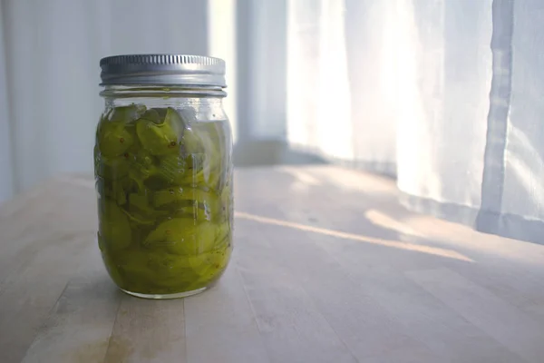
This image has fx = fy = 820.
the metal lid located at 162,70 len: 6.8 cm
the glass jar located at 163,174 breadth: 7.6 cm
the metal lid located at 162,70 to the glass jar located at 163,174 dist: 5.8 cm
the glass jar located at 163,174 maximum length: 13.8 cm
